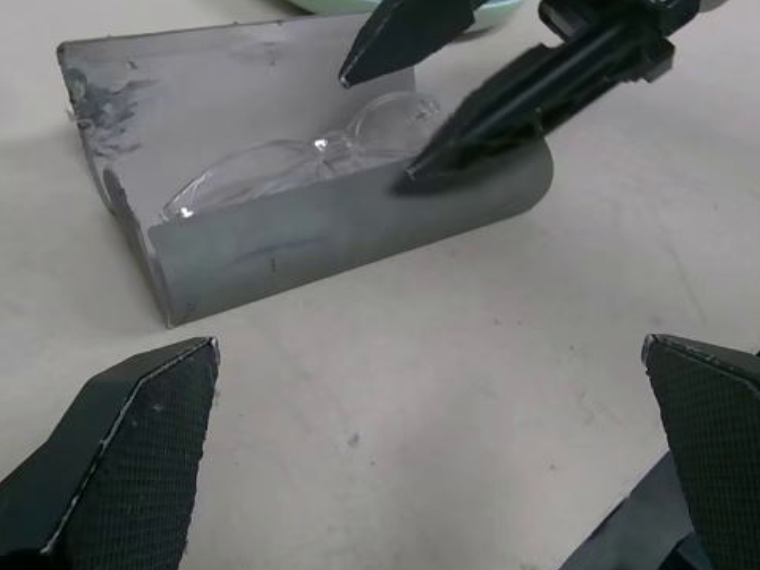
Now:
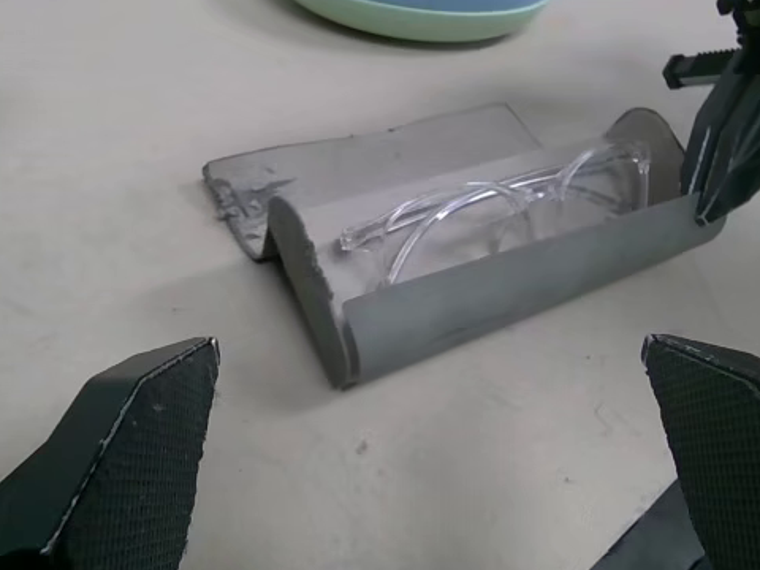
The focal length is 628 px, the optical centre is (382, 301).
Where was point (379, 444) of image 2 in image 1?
[370, 435]
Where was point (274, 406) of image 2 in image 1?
[268, 400]
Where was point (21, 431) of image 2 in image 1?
[19, 429]
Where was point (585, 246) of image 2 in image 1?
moved
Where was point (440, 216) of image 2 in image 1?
moved
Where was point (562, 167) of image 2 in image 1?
moved
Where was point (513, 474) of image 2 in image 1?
[500, 462]
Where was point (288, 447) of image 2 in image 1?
[283, 440]
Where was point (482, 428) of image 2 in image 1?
[470, 418]
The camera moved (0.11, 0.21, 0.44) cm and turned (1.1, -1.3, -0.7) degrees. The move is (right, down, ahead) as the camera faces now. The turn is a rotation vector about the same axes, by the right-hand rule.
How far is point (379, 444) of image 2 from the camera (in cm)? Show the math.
Same point in image 1: (370, 435)
Lens distortion: small
Corrected for the turn = (370, 435) rotated by (-1.1, 1.3, 0.7) degrees = (383, 448)
Parallax in x = 383 - 379 = 4 px, too small to triangulate
Depth ~ 16.6 cm
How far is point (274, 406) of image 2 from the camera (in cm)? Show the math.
Same point in image 1: (268, 400)
Lens distortion: small
Corrected for the turn = (268, 400) rotated by (-1.1, 1.3, 0.7) degrees = (281, 411)
Parallax in x = 281 - 274 = 7 px, too small to triangulate
Depth ~ 16.9 cm
